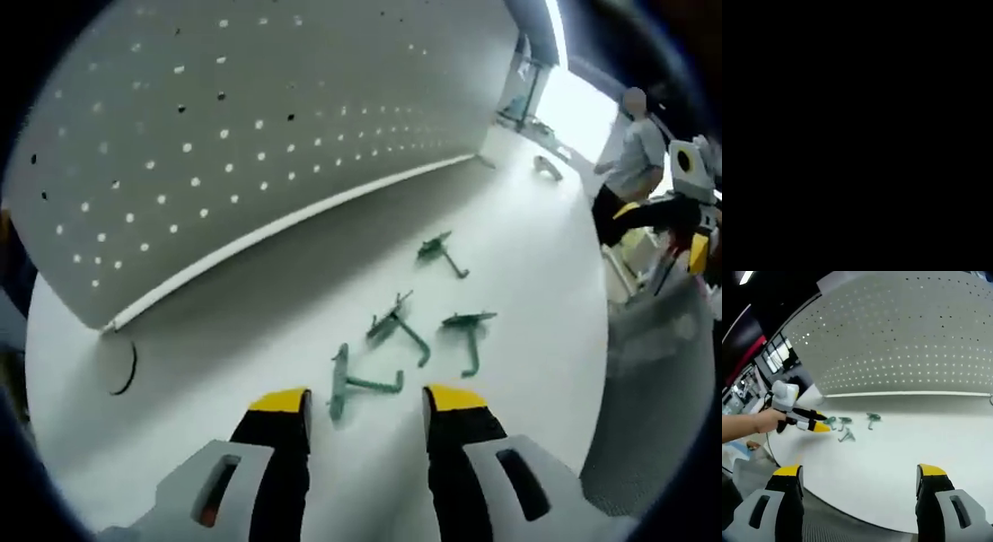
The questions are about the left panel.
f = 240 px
What's the depth to the white table near column 530, row 282?
21.6 centimeters.

State how much farther from the camera the spot at column 495, row 307 is than the pegboard near column 260, row 124.
5.8 centimeters.

For my depth test, please say which of the spot at column 531, row 125 and the spot at column 502, row 228 is the farther object.
The spot at column 531, row 125.

I'd like to know the distance between the spot at column 379, row 436 and the pegboard near column 260, row 124.
21.0 centimeters.

